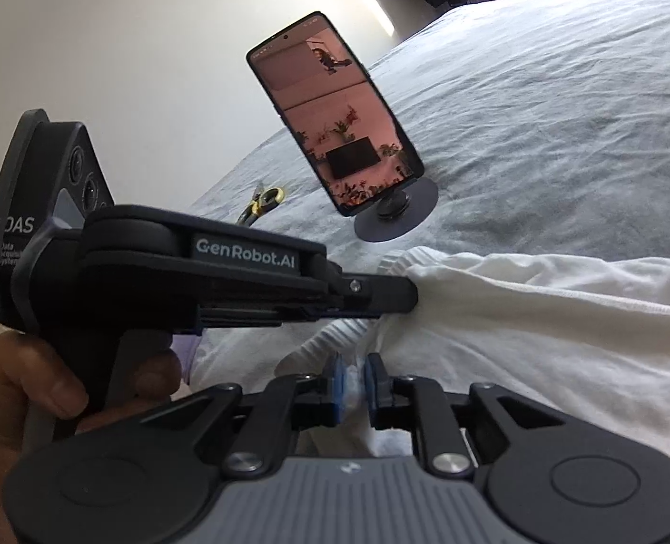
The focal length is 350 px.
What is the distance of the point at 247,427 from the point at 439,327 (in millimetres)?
112

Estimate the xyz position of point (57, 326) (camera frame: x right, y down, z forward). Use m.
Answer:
(-0.109, 0.021, 0.107)

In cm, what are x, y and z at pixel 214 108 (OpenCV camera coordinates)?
(-54.8, -73.7, 141.2)

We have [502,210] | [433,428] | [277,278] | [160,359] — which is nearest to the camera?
[433,428]

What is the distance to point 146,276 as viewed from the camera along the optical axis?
0.092m

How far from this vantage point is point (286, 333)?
0.855 feet

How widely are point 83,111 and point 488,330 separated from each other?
159.3cm

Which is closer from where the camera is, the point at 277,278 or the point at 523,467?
the point at 523,467

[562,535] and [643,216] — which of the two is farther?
[643,216]

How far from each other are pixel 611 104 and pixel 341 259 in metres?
0.296

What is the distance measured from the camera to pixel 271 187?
0.634 m

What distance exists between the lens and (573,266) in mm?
144

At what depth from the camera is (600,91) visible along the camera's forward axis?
0.246 metres

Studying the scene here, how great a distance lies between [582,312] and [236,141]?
160.6 cm

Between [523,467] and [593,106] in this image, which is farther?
[593,106]

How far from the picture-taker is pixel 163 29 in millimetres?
1192

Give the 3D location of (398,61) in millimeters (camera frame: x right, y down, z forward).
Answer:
(192, -664, 960)

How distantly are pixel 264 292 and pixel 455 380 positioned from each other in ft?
0.281

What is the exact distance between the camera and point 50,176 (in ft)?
0.325

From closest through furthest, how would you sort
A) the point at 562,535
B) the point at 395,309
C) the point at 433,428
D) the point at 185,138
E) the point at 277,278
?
the point at 562,535 → the point at 433,428 → the point at 277,278 → the point at 395,309 → the point at 185,138

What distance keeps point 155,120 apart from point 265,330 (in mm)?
1398

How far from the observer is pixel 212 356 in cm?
30.6

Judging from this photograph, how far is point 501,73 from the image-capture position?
415 millimetres
